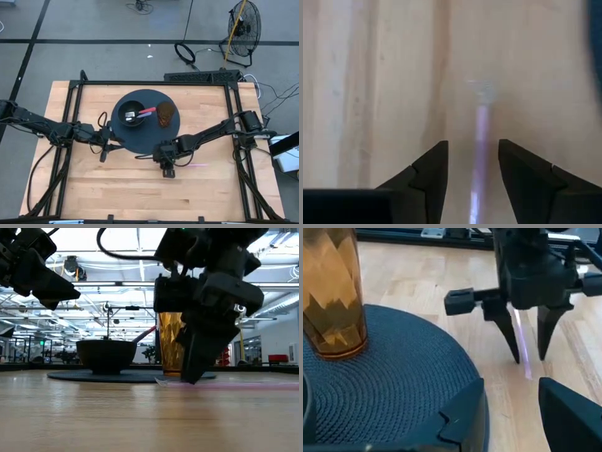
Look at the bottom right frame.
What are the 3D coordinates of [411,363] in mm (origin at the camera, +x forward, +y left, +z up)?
(318, 47, -27)

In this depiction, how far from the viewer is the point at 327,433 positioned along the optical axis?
24.9cm

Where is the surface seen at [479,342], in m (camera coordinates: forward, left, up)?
(0.354, -0.038, -0.004)

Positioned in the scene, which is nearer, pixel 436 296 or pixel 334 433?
pixel 334 433

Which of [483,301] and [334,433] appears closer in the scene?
[334,433]

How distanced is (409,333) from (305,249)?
0.157 meters

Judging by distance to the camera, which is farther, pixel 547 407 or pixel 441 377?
pixel 441 377

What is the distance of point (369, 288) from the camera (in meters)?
0.461

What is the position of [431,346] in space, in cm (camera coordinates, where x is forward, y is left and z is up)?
(34.0, 2.5, -0.9)

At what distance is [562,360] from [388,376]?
217mm

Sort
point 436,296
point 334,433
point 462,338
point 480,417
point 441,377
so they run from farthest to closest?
1. point 436,296
2. point 462,338
3. point 441,377
4. point 334,433
5. point 480,417

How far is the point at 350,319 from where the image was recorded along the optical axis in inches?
11.85

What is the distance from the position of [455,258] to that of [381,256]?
0.504 ft

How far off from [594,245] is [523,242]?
18.91 inches

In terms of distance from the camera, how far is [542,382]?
98 mm

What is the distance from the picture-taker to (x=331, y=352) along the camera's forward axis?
0.314 metres

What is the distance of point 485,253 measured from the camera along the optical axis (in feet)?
1.947

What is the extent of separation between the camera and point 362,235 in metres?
0.625

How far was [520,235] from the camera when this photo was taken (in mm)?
251

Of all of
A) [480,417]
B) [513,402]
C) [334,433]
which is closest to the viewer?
[480,417]

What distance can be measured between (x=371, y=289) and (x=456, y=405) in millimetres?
416

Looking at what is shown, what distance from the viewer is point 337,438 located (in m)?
0.244
